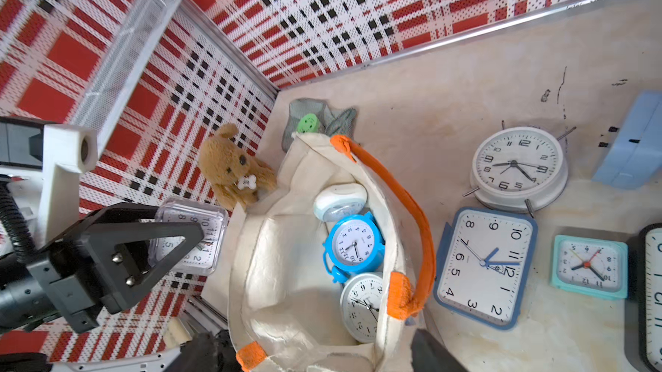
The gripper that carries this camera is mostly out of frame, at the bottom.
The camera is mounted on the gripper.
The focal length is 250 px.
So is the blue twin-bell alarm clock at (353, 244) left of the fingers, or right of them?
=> right
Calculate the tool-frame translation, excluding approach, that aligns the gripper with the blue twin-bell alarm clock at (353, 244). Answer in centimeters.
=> 8.7 to the right / 18.4 down
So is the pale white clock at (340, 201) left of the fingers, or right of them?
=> right
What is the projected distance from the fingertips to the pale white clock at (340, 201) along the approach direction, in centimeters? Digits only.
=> 36.0
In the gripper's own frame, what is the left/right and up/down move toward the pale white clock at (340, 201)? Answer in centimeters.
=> 5.9 to the right / 11.0 down
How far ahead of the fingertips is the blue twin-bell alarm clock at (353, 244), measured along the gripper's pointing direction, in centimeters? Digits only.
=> 33.7
